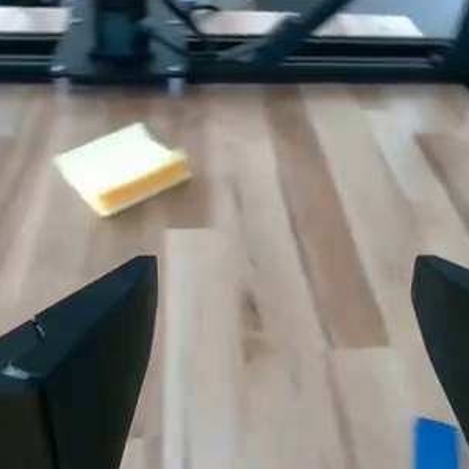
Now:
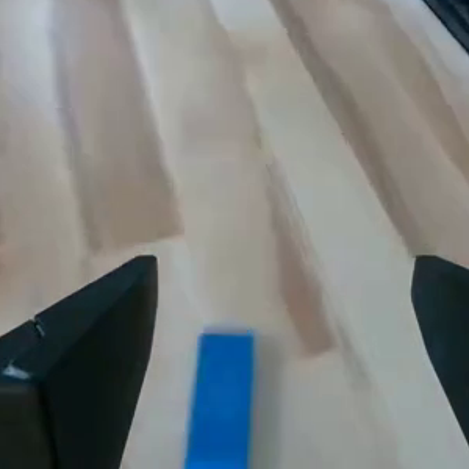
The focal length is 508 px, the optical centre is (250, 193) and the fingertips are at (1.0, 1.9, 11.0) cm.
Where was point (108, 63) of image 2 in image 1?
[323, 212]
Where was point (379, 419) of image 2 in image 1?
out of view
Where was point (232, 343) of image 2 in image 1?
[440, 433]
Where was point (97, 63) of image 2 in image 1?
[315, 209]
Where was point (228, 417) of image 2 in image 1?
out of view
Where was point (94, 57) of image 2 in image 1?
[312, 204]
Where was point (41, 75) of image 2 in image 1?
[275, 210]
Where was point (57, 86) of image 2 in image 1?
[288, 220]
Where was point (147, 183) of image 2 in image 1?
[361, 305]
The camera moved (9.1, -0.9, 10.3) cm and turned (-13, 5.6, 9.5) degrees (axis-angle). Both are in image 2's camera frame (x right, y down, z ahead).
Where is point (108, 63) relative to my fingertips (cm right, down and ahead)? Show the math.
Same point in image 1: (323, 212)
Lens distortion: small
Corrected for the turn = (323, 212) rotated by (13, -5.6, -9.5) degrees = (266, 88)
Disparity in x = 266 - 108 = 158 px
Pixels from centre = 266 - 250 = 16 px
Depth = (focal length * move right - pixels from centre * move ahead) / disparity = (508 * 9.1 - 16 * 10.3) / 158 = (4622.8 - 164.8) / 158 = 4458 / 158 = 28.2 cm
Right of the camera = (x - centre x) * depth / focal length = (108 - 250) * 28.2 / 508 = -7.9 cm
Down from the camera = (y - centre y) * depth / focal length = (63 - 193) * 28.2 / 508 = -7.2 cm
From the fingertips = (right, down, depth) - fingertips = (-7.9, -7.2, 28.2) - (1.0, 1.9, 11.0) = (-8.9, -9.1, 17.2) cm
Is that point where the fingertips would close? no
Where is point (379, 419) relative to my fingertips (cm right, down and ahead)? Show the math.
Same point in image 1: out of view, so can't triangulate
Depth ~ 17.6 cm
Right of the camera = (x - centre x) * depth / focal length = (379 - 250) * 17.6 / 508 = 4.5 cm
Down from the camera = (y - centre y) * depth / focal length = (419 - 193) * 17.6 / 508 = 7.8 cm
From the fingertips = (right, down, depth) - fingertips = (4.5, 7.8, 17.6) - (1.0, 1.9, 11.0) = (3.5, 5.9, 6.6) cm
Is that point where the fingertips would close? no
